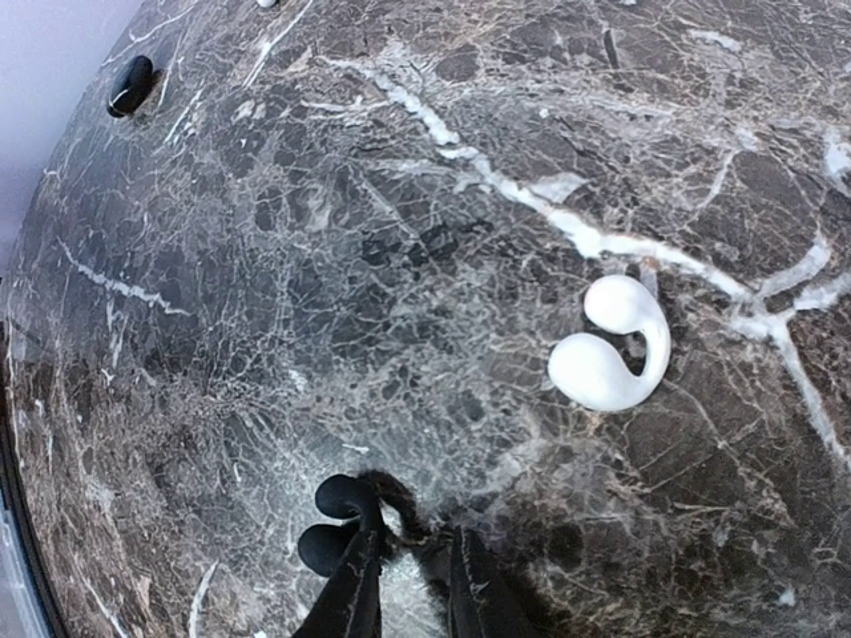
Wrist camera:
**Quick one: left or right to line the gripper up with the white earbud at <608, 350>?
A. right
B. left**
A.

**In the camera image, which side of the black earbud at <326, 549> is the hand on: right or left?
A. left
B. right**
B.

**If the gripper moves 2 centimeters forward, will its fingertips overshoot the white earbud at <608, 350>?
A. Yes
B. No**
A.

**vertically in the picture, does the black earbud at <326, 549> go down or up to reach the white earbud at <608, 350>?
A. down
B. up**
B.

